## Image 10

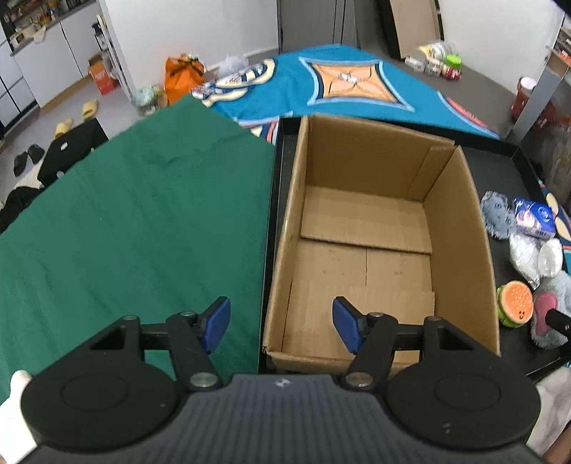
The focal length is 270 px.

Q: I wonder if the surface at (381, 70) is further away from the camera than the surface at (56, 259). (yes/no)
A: Yes
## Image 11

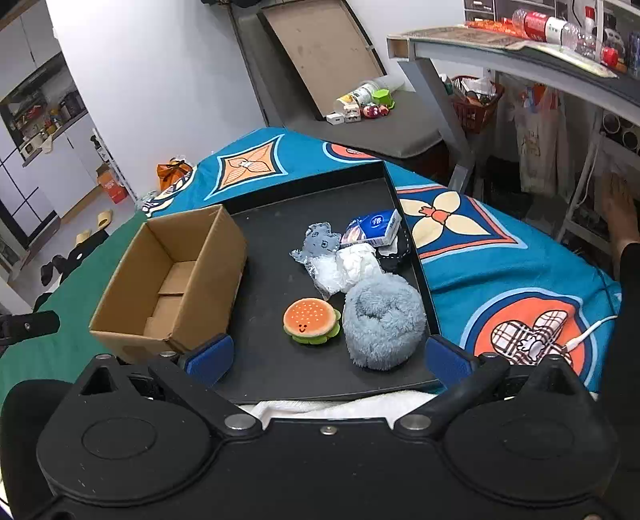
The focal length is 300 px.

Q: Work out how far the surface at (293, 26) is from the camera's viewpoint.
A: Its depth is about 682 mm.
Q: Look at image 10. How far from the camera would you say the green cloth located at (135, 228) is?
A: Estimated at 292 mm.
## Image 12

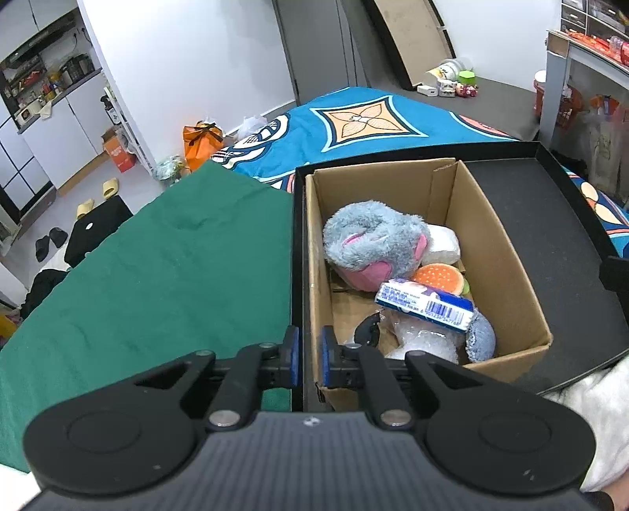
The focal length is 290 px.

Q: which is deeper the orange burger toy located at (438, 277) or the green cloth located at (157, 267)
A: That's the green cloth.
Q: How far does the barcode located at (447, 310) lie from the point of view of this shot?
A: It's about 181 mm away.
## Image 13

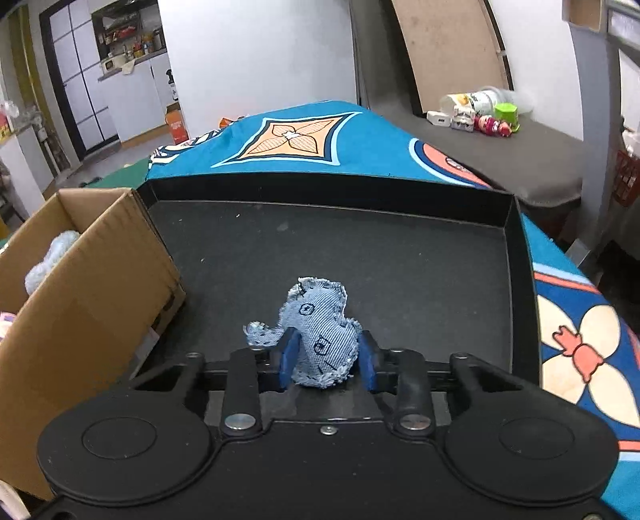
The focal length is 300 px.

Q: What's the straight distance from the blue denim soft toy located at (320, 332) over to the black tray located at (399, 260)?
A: I'd say 95 mm.
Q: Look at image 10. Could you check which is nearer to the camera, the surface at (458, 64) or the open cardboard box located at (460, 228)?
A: The open cardboard box located at (460, 228) is nearer the lens.
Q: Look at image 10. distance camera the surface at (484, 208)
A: It's roughly 264 mm from the lens.
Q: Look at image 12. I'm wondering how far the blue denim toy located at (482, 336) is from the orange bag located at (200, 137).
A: About 1309 mm.
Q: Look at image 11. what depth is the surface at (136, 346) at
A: Somewhere near 257 mm.
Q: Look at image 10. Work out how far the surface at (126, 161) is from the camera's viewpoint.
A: Approximately 352 mm.
